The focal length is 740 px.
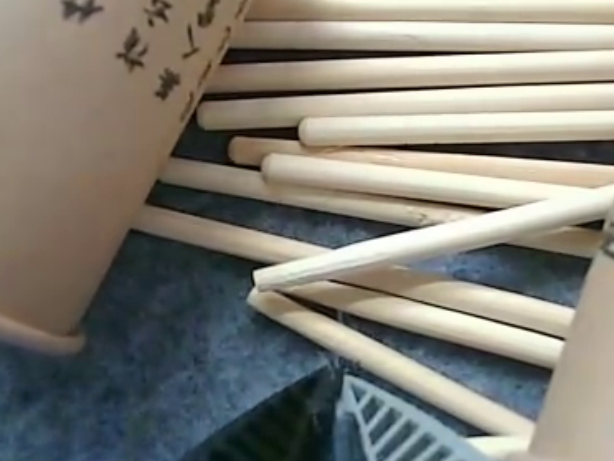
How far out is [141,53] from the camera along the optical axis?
0.106 metres

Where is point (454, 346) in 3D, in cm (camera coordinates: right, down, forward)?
(2.7, 2.1, 13.4)

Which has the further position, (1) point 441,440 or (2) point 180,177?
(2) point 180,177

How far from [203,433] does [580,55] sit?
9.9 centimetres

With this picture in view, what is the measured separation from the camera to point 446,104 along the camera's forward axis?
13.8 cm

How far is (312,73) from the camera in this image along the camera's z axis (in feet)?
0.476

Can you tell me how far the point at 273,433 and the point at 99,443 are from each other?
4.5cm

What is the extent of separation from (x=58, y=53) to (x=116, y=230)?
29 mm

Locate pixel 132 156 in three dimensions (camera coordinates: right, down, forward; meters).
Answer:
(-0.025, -0.011, 0.112)

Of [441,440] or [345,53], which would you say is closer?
[441,440]

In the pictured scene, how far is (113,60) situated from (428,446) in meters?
0.069

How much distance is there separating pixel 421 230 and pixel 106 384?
0.215ft

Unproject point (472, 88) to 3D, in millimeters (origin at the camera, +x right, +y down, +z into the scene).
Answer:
(31, -26, 139)

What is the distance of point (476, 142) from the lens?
13.7 centimetres

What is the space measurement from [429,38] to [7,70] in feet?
0.257

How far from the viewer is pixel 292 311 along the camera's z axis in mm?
135

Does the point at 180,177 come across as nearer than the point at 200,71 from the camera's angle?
No

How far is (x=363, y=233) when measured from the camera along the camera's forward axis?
141mm

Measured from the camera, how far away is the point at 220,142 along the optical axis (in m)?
0.149

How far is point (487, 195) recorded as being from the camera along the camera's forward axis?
0.132m

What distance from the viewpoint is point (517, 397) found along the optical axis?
130 millimetres
